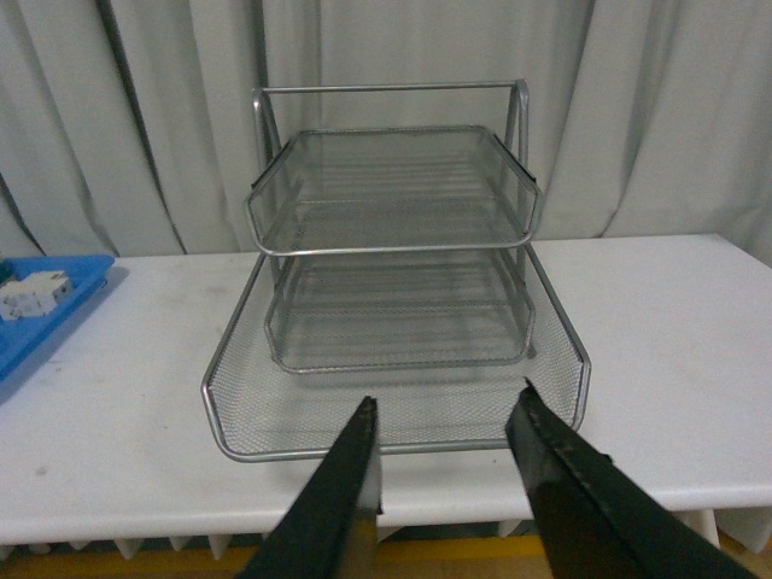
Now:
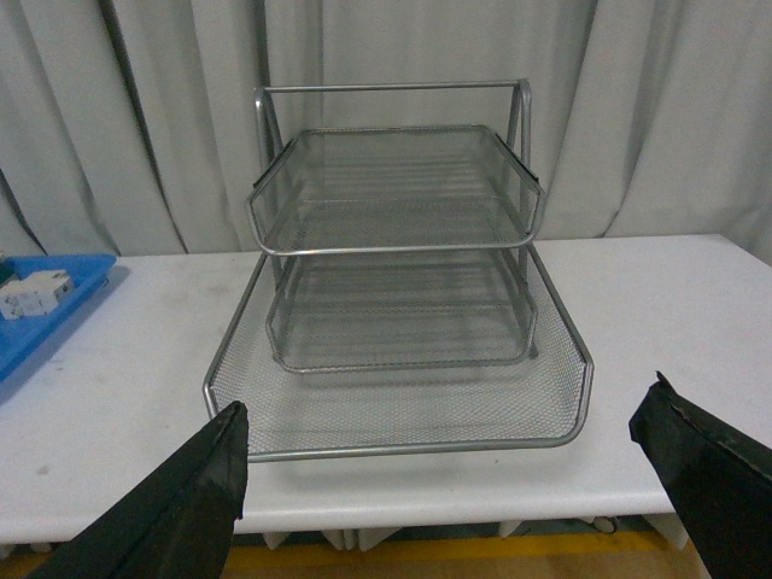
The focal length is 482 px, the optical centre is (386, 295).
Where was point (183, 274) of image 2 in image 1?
[182, 275]
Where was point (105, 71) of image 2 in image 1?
[103, 73]
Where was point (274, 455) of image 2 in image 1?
[272, 455]
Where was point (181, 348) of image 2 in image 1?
[180, 348]
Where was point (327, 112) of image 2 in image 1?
[325, 113]
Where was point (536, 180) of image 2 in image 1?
[533, 180]
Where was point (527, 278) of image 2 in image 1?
[525, 278]
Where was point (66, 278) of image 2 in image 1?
[65, 278]
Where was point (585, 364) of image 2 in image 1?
[582, 364]
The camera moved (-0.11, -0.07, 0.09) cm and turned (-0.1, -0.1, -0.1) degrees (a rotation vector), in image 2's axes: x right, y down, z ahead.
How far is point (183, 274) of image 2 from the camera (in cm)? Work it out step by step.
Same point in image 1: (182, 275)
Lens distortion: small
Without the rotation = (182, 275) rotated by (0.1, 0.1, 0.1) degrees = (183, 274)
Parallax in x = 183 - 183 = 0 px, too small to triangulate
Estimated depth ~ 71.1 cm
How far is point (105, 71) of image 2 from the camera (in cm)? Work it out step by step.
Same point in image 1: (103, 73)
Lens distortion: small
Without the rotation = (103, 73) rotated by (0.1, 0.1, 0.1) degrees = (104, 72)
Parallax in x = 104 - 105 = -1 px, too small to triangulate
Estimated depth ~ 60.0 cm
